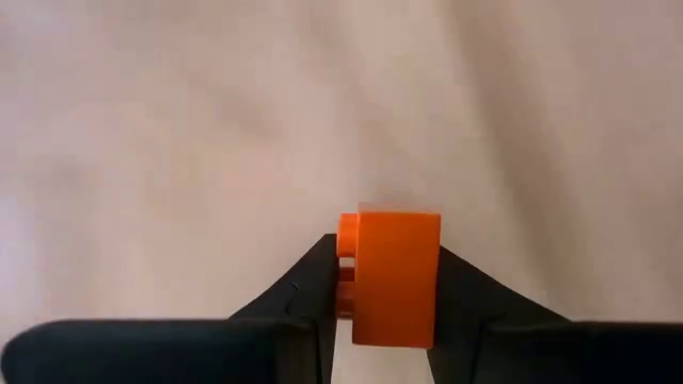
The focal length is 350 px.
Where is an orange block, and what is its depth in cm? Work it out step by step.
Pixel: (390, 239)
Endpoints: (384, 344), (389, 212)
Size in the image = √((389 - 384)² + (344 - 212)²) = 132 px
Real size ≈ 3.1 cm
Depth = focal length × real size / size in the image = 350 × 3.1 / 132 = 8.2 cm
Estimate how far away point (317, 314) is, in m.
0.061
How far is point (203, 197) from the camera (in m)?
0.168
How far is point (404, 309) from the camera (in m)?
0.080
